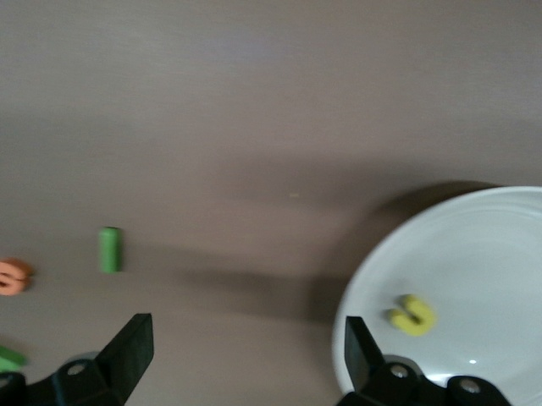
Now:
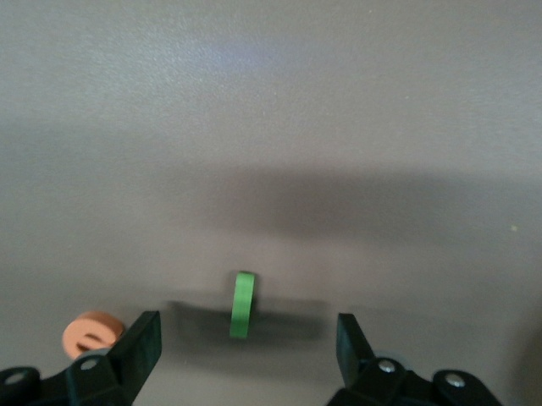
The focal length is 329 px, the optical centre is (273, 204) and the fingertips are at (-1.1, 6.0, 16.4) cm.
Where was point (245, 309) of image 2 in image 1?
[110, 252]
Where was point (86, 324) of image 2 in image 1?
[1, 265]
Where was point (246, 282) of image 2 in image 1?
[109, 234]
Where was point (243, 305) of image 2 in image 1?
[109, 250]
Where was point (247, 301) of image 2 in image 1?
[111, 247]
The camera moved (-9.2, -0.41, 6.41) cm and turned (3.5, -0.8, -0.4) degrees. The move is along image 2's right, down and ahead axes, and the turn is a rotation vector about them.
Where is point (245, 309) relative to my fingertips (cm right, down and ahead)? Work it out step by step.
Match in image 1: (110, 252)
Lens distortion: small
Corrected for the turn = (110, 252) rotated by (-3.5, 0.8, 0.4) degrees = (114, 271)
Disparity in x = 114 − 245 = -131 px
Pixels from centre = 114 − 273 = -159 px
Depth = (focal length × move right − pixels from centre × move ahead) / disparity = (329 × (-9.2) − (-159) × 6.41) / (-131) = (-3026.8 − (-1019.19)) / (-131) = -2007.61 / (-131) = 15.3 cm
Right of the camera = (x − centre x) × depth / focal length = (245 − 273) × 15.3 / 329 = -1.3 cm
Down from the camera = (y − centre y) × depth / focal length = (309 − 204) × 15.3 / 329 = 4.9 cm
From the fingertips = (right, down, depth) − fingertips = (-1.3, 4.9, 15.3) − (-1.1, 6.0, 16.4) = (-0.2, -1.1, -1.1) cm
Between the fingers? maybe
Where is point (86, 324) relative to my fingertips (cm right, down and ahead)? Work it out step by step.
Match in image 1: (1, 265)
Lens distortion: small
Corrected for the turn = (1, 265) rotated by (-3.5, 0.8, 0.4) degrees = (5, 283)
Disparity in x = 5 − 86 = -81 px
Pixels from centre = 5 − 273 = -268 px
Depth = (focal length × move right − pixels from centre × move ahead) / disparity = (329 × (-9.2) − (-268) × 6.41) / (-81) = (-3026.8 − (-1717.88)) / (-81) = -1308.92 / (-81) = 16.2 cm
Right of the camera = (x − centre x) × depth / focal length = (86 − 273) × 16.2 / 329 = -9.2 cm
Down from the camera = (y − centre y) × depth / focal length = (324 − 204) × 16.2 / 329 = 5.9 cm
From the fingertips = (right, down, depth) − fingertips = (-9.2, 5.9, 16.2) − (-1.1, 6.0, 16.4) = (-8.1, -0.1, -0.2) cm
Between the fingers? no
